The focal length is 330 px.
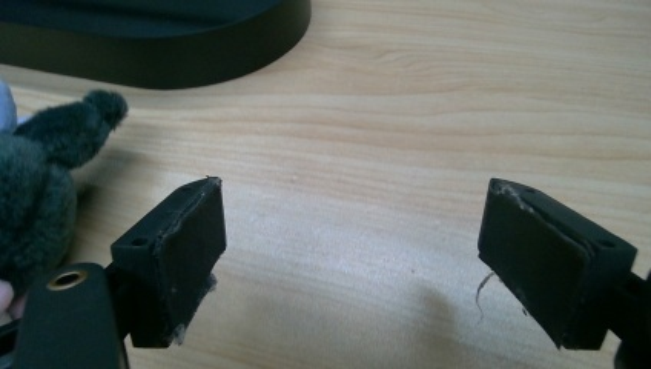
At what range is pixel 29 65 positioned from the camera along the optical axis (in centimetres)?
18.2

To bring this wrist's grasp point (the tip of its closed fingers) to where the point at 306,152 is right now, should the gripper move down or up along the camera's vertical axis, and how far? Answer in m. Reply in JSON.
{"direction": "up", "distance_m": 0.021}

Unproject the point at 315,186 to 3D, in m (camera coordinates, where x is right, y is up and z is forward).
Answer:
(-0.004, -0.001, 0.140)

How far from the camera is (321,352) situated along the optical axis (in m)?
0.104

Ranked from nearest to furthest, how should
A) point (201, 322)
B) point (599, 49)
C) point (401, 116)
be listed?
point (201, 322), point (401, 116), point (599, 49)

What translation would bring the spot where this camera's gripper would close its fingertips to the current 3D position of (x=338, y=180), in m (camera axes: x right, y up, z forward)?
(-0.003, 0.008, 0.029)

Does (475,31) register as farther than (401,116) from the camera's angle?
Yes

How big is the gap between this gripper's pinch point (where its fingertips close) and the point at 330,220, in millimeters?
21

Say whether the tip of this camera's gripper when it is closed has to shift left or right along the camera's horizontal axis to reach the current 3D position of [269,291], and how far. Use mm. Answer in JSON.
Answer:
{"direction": "left", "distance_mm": 28}

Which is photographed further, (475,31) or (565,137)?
(475,31)

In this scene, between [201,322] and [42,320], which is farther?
[201,322]

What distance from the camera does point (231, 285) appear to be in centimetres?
11.6

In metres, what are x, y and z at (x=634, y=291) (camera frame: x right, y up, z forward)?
(0.056, -0.019, 0.060)

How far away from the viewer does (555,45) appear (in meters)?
0.200

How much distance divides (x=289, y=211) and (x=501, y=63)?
15.1 centimetres

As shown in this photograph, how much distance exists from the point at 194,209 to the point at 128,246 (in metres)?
0.018

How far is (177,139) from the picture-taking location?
15.5cm

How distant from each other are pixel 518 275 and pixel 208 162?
0.123 metres

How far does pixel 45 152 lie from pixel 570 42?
0.885 feet

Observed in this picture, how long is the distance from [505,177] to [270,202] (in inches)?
3.95

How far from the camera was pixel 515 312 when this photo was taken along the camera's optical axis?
110 mm

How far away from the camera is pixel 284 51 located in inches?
7.54

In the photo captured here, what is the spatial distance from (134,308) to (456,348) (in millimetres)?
92

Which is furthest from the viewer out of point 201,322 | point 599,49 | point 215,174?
point 599,49

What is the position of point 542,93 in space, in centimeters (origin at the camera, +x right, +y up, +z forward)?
(11.5, 4.8, 17.5)

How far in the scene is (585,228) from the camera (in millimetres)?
65

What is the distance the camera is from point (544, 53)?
7.72 inches
